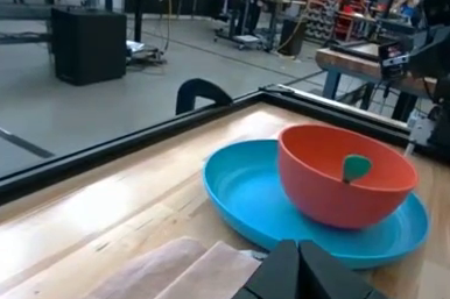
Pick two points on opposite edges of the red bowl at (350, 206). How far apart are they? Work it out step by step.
Actual size: about 12.8 cm
Edge pixels: (278, 157), (404, 199)
Apparent size = sqrt((404 - 278)^2 + (199 - 157)^2) = 133 px
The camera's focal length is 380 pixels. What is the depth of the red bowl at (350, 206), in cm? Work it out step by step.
Depth = focal length * actual size / apparent size = 380 * 12.8 / 133 = 36.6 cm
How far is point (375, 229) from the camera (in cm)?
40.8
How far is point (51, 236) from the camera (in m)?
0.323
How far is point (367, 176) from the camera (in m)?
0.463
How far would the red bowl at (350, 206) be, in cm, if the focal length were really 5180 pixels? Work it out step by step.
Depth = focal length * actual size / apparent size = 5180 * 12.8 / 133 = 498.5 cm
